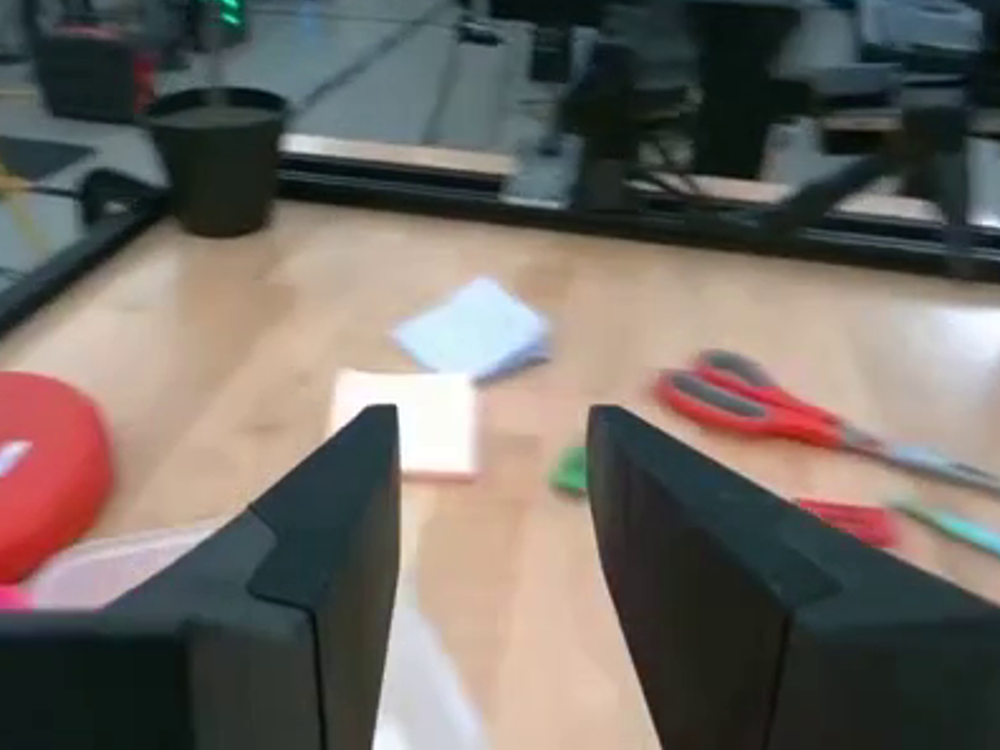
Counting sideways only, which of the teal pen at column 958, row 526 or the red scissors at column 728, row 395 sits farther from the left side of the frame?
the teal pen
Which way should a wrist camera swing, left or right, to re-center its view from the red scissors at column 728, row 395 to the teal pen at column 958, row 526?
right
